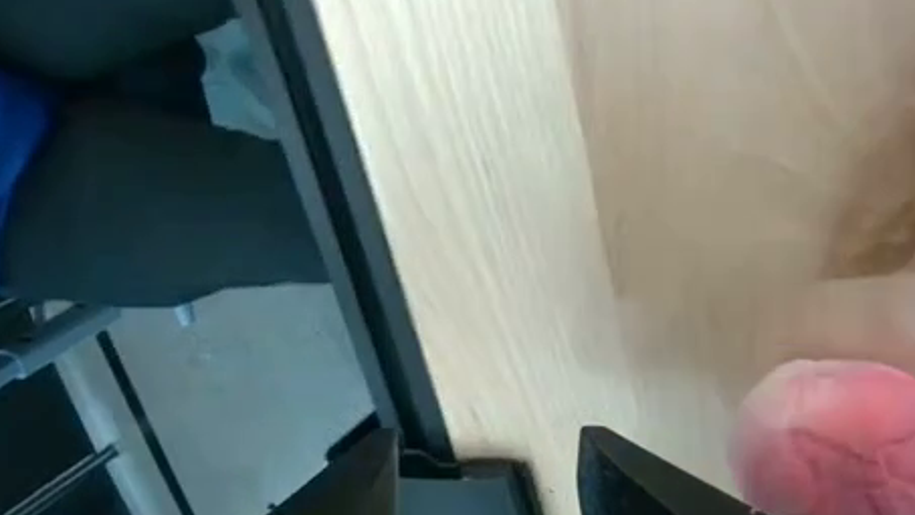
Q: how much do we shift the wrist sideways to center the fingers on the pink ball near (861, 457)
A) 4.6 cm right
B) 4.6 cm left
A: A
